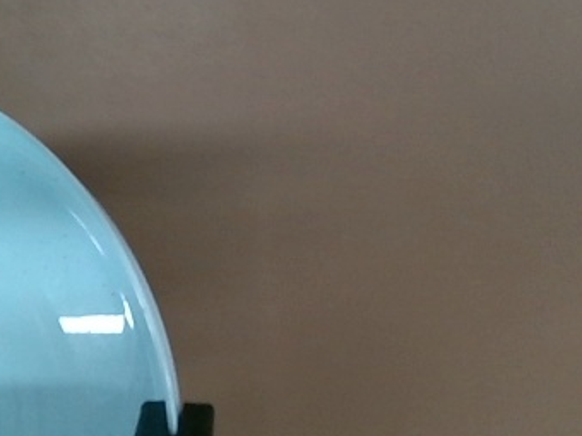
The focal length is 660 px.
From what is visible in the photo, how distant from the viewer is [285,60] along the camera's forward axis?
558mm

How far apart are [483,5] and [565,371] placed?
1.221 feet

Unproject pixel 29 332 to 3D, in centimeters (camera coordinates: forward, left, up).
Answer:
(16.2, 6.6, -2.9)

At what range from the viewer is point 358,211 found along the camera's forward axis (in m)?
0.604

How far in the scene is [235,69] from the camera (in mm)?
549

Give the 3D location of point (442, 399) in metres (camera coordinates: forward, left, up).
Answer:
(0.669, -0.146, -0.177)

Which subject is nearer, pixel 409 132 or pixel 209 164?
pixel 209 164

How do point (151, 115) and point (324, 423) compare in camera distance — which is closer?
point (151, 115)

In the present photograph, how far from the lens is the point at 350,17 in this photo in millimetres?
563

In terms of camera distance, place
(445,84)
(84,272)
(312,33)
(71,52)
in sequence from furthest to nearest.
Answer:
(445,84)
(312,33)
(71,52)
(84,272)

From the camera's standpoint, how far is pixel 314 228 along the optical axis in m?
0.597

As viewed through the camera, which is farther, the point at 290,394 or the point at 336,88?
the point at 290,394

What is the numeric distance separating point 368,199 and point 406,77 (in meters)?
0.111

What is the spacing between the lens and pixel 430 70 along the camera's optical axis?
59.2 centimetres

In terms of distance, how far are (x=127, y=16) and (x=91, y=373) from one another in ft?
1.370

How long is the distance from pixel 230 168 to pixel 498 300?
29.4 cm

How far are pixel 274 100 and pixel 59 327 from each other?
1.388ft

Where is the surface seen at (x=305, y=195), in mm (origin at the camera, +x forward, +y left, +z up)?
(588, -11, 20)

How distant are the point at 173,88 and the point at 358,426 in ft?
1.203

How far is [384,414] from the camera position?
657mm

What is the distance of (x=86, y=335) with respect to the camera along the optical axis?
161 millimetres

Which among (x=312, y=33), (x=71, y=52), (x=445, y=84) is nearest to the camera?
(x=71, y=52)

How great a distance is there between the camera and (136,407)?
0.525 feet
